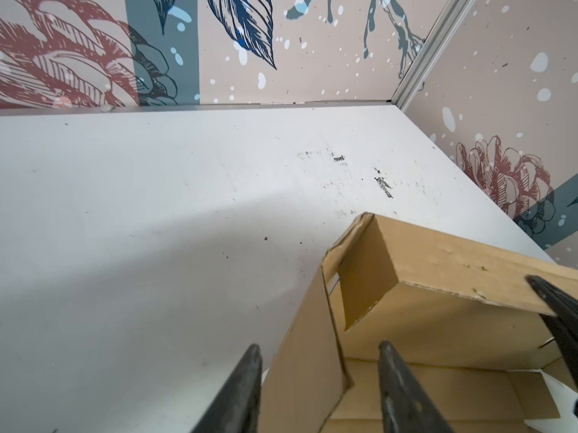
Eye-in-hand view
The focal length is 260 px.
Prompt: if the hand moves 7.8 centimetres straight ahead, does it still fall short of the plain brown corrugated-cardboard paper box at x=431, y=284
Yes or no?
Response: No.

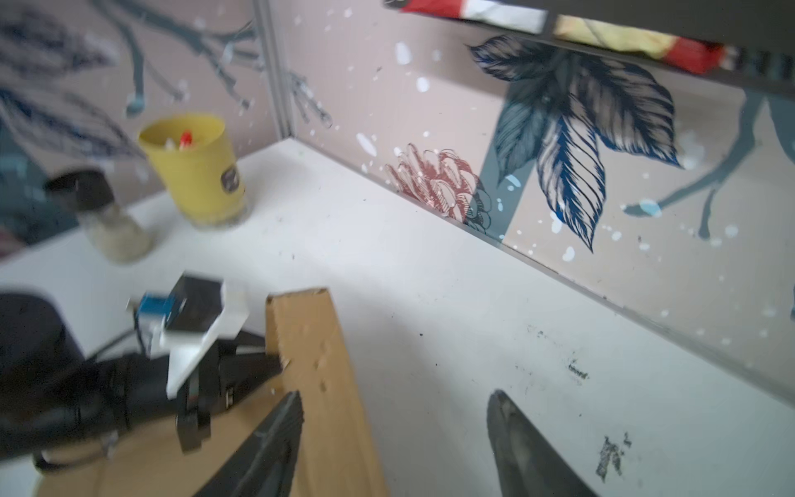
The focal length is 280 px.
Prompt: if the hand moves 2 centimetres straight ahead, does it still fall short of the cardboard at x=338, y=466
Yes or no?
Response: Yes.

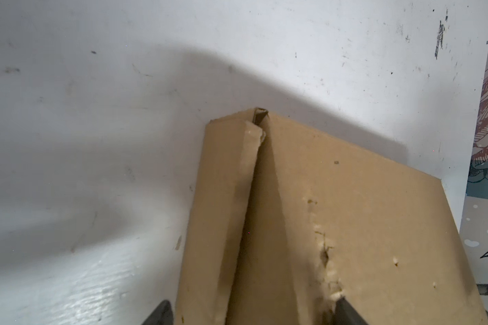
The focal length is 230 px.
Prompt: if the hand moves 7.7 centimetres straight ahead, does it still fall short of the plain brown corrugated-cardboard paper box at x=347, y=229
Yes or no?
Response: No.

